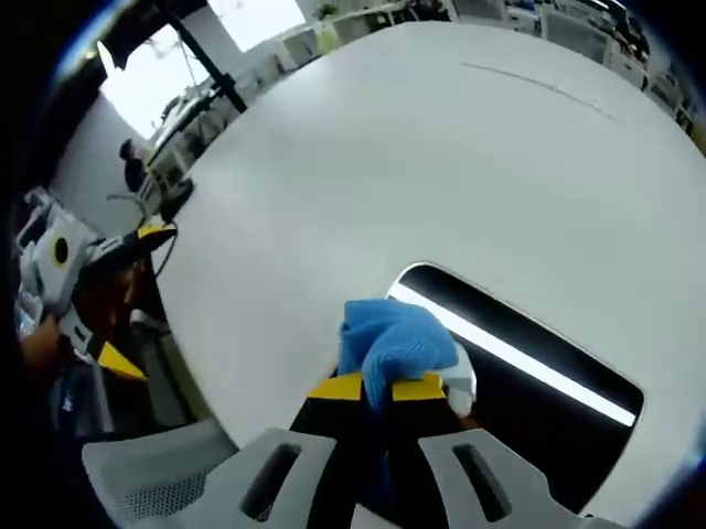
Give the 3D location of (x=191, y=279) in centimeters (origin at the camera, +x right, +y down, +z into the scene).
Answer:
(-21.5, 1.2, 22.9)

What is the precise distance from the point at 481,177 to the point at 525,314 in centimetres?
11.4

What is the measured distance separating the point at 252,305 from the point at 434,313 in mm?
147

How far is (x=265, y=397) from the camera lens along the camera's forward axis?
148 mm

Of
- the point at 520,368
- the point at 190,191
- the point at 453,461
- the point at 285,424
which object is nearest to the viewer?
the point at 453,461

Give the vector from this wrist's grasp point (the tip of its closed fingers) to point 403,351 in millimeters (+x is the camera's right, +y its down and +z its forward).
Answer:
(4, -22, -36)

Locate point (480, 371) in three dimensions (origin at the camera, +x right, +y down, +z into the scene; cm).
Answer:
(6.6, 5.9, 11.4)

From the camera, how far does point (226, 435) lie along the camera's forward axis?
0.14m

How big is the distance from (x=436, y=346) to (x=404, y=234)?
0.09 m

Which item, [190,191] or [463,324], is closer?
[463,324]

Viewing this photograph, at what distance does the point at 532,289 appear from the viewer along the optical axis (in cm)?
12.4

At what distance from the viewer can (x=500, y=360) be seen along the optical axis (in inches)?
4.41

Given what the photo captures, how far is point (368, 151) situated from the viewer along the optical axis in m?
0.21

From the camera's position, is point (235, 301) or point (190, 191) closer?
point (235, 301)

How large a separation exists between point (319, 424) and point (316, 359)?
9.0 cm

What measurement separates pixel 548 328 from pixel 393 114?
0.873 ft

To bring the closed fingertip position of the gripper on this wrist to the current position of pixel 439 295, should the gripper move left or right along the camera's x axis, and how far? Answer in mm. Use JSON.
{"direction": "right", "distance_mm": 34}

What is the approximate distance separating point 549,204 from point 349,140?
210 millimetres

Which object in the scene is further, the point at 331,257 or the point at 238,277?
the point at 238,277

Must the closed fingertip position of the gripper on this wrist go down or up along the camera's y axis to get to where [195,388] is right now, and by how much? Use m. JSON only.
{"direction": "down", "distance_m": 0.068}

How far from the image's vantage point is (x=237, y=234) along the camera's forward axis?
227mm

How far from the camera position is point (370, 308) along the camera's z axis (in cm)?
12.5

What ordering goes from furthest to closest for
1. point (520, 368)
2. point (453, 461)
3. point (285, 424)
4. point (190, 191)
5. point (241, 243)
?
1. point (190, 191)
2. point (241, 243)
3. point (285, 424)
4. point (520, 368)
5. point (453, 461)

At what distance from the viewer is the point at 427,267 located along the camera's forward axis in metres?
0.15

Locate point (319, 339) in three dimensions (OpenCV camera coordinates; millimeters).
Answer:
(-32, 49, 154)

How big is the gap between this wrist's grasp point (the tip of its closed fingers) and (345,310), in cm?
3.9

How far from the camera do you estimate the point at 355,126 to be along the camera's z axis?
24.0cm
